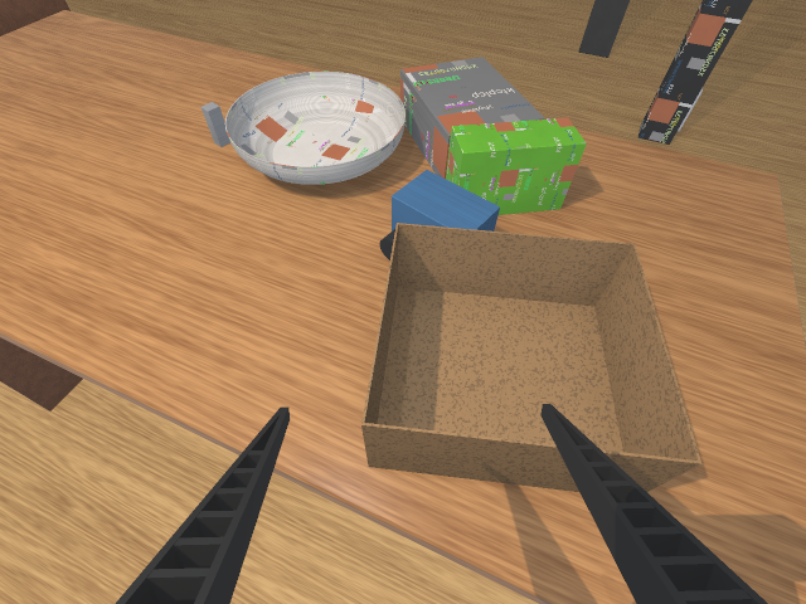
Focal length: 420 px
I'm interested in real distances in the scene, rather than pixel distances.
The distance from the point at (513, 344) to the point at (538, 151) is 22.2 centimetres.
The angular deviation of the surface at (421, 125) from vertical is 0 degrees.
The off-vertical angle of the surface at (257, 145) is 59 degrees.
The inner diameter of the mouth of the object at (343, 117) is 23.8 centimetres.
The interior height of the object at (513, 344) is 9.4 centimetres.
